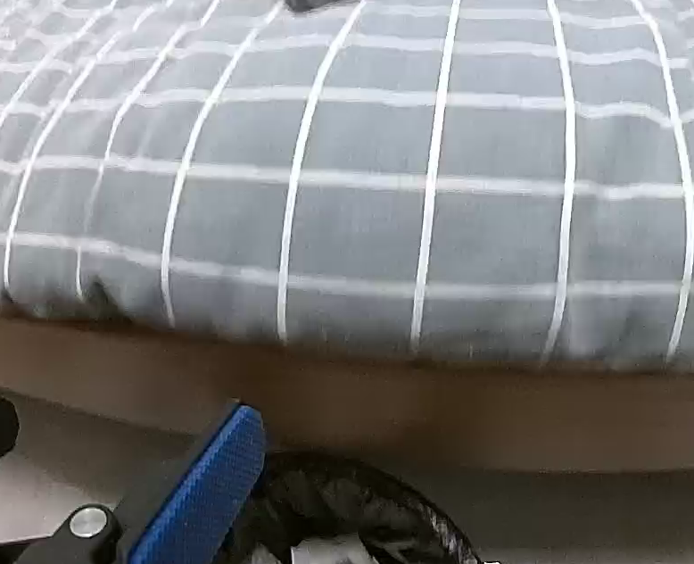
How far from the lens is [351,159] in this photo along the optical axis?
0.642 ft

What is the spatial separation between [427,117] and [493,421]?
17.8 centimetres

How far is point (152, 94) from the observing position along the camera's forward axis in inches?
9.42

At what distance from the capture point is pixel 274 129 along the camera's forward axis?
207mm

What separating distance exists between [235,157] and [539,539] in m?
0.550

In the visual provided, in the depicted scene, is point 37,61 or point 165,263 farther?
point 37,61

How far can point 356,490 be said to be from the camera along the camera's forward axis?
404 millimetres

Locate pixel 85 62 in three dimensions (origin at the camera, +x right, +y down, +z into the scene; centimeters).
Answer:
(-15.9, -12.0, 27.5)

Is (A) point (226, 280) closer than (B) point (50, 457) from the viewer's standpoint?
Yes

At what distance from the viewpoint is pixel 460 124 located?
193 mm

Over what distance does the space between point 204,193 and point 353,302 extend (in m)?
0.072

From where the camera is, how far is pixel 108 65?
0.266 meters

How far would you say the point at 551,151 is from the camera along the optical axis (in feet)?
0.604

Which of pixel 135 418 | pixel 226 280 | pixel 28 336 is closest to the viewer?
pixel 226 280

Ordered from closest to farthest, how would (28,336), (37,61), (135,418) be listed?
(37,61) → (28,336) → (135,418)

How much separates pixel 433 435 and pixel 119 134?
0.244m

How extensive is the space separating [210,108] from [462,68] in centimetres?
10.7

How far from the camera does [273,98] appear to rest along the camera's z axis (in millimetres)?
214

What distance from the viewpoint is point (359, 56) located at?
21.9cm

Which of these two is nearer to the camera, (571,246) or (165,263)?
(571,246)

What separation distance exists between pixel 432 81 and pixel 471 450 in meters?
0.239

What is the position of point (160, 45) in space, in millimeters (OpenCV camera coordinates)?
(-108, -123, 268)

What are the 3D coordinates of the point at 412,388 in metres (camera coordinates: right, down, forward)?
(0.032, 0.053, 0.271)
